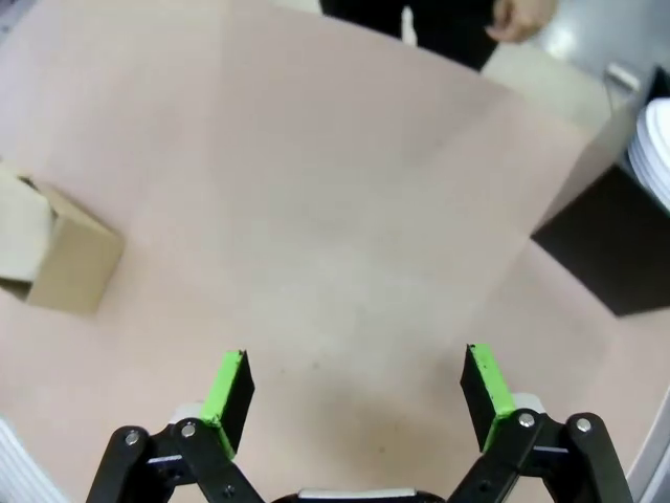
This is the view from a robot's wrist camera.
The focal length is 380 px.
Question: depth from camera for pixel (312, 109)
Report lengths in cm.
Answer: 33.2

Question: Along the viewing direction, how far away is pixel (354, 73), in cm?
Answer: 33.6

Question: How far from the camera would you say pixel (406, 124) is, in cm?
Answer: 31.8

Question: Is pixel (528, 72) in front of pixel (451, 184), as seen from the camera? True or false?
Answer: False

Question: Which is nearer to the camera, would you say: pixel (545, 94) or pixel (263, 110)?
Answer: pixel (263, 110)

